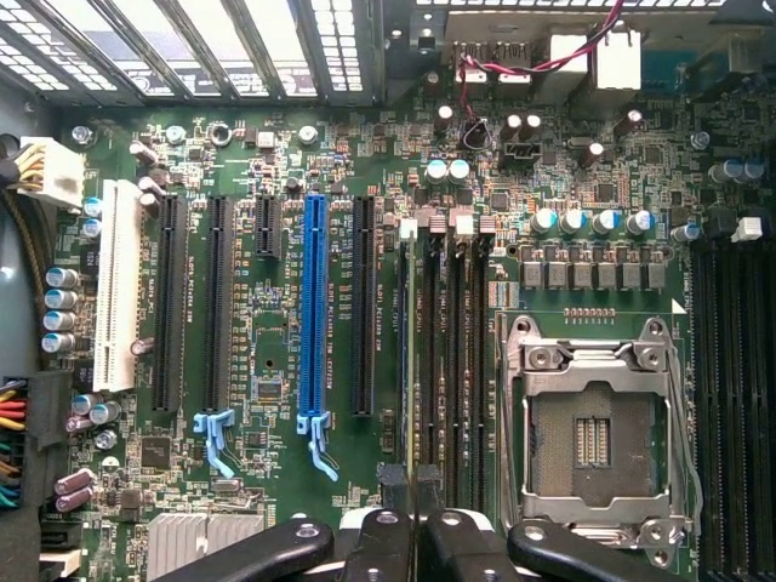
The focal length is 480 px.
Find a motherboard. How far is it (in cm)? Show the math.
Position in the image: (306, 302)
Opposite edges: (45, 336), (692, 334)
Size in pixels = sqrt((692 - 45)^2 + (336 - 334)^2) = 647 px
True size: about 27.2 cm
Depth = focal length * true size / size in pixels = 480 * 27.2 / 647 = 20.2 cm
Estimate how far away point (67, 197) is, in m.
0.197
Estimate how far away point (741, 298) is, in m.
0.200
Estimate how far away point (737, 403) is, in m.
0.197
